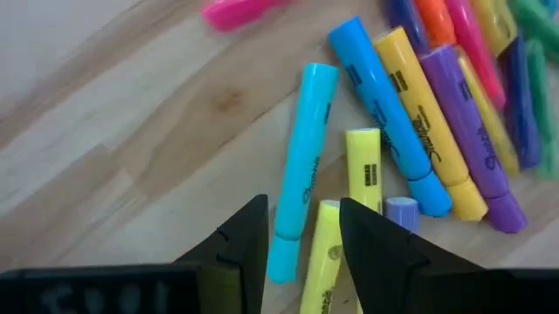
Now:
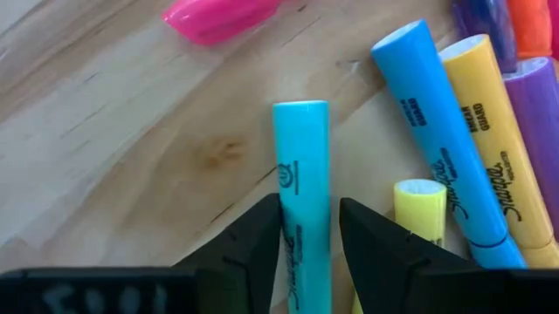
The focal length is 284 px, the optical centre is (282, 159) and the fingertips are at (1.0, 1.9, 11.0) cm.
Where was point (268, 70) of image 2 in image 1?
[261, 48]
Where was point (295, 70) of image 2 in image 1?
[279, 49]
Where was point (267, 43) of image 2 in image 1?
[261, 31]
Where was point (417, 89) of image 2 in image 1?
[354, 58]
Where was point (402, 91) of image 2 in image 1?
[346, 60]
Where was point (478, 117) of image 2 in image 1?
[400, 80]
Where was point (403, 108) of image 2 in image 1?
[348, 73]
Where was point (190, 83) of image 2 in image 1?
[210, 55]
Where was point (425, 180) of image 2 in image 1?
[368, 127]
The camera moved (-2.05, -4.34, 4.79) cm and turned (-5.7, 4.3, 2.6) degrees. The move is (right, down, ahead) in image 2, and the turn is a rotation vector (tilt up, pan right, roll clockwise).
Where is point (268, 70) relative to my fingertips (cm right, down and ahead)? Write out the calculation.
Same point in image 1: (261, 48)
Lens distortion: small
Without the rotation = (261, 48) rotated by (5.7, -4.3, -2.6) degrees = (232, 14)
Shift in y = 14 − 70 = -56 px
Pixels from centre = 14 − 159 = -145 px
Depth = (focal length × move down − pixels from centre × move ahead) / shift = (284 × (-4.34) − (-145) × 4.79) / (-56) = (-1232.56 − (-694.55)) / (-56) = -538.01 / (-56) = 9.6 cm
Right of the camera = (x − centre x) × depth / focal length = (268 − 282) × 9.6 / 284 = -0.5 cm
Down from the camera = (y − centre y) × depth / focal length = (70 − 159) × 9.6 / 284 = -3.0 cm
From the fingertips = (right, down, depth) − fingertips = (-0.5, -3.0, 9.6) − (1.0, 1.9, 11.0) = (-1.5, -4.9, -1.4) cm
Between the fingers? no
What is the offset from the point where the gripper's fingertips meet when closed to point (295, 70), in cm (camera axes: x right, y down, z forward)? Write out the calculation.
Same point in image 1: (279, 49)
Lens distortion: small
Without the rotation = (279, 49) rotated by (5.7, -4.3, -2.6) degrees = (251, 15)
Shift in y = 15 − 70 = -55 px
Pixels from centre = 15 − 159 = -144 px
Depth = (focal length × move down − pixels from centre × move ahead) / shift = (284 × (-4.34) − (-144) × 4.79) / (-55) = (-1232.56 − (-689.76)) / (-55) = -542.8 / (-55) = 9.9 cm
Right of the camera = (x − centre x) × depth / focal length = (295 − 282) × 9.9 / 284 = 0.5 cm
Down from the camera = (y − centre y) × depth / focal length = (70 − 159) × 9.9 / 284 = -3.1 cm
From the fingertips = (right, down, depth) − fingertips = (0.5, -3.1, 9.9) − (1.0, 1.9, 11.0) = (-0.5, -5.0, -1.1) cm
Between the fingers? no
